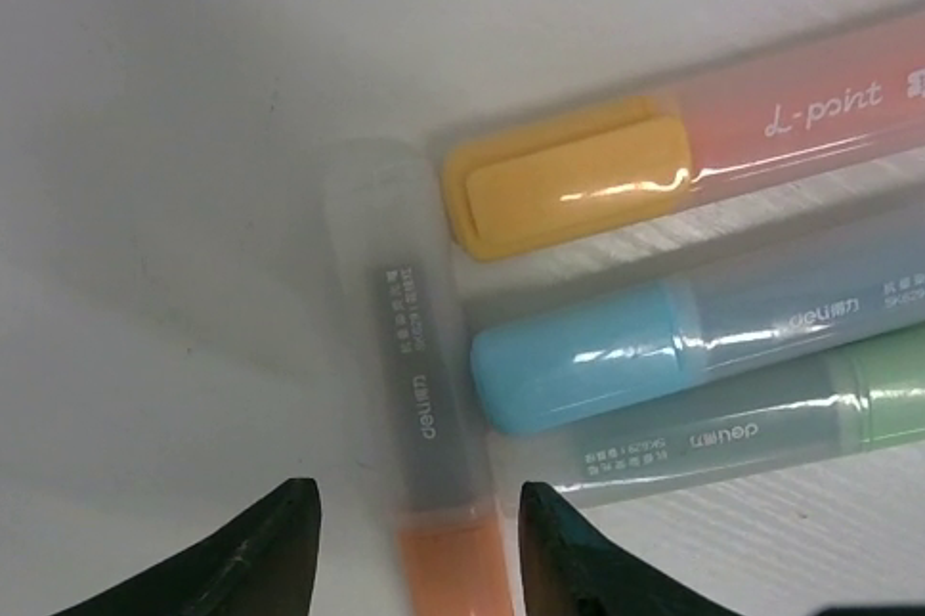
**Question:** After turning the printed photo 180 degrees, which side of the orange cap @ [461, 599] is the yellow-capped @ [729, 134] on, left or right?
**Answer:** Left.

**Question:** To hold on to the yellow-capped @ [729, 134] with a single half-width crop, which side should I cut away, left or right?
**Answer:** Left.

